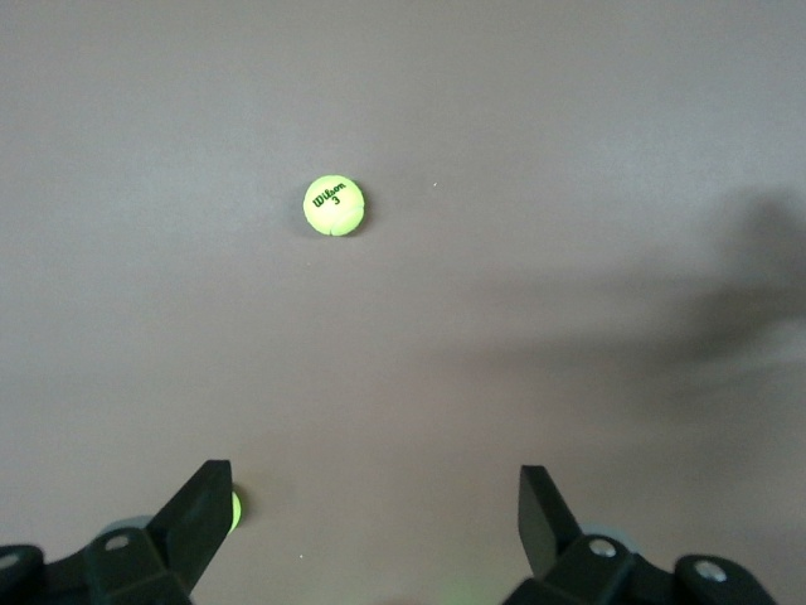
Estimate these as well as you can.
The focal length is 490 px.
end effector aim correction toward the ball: left 6.9 centimetres, then up 14.3 centimetres
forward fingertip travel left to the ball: 38.6 centimetres
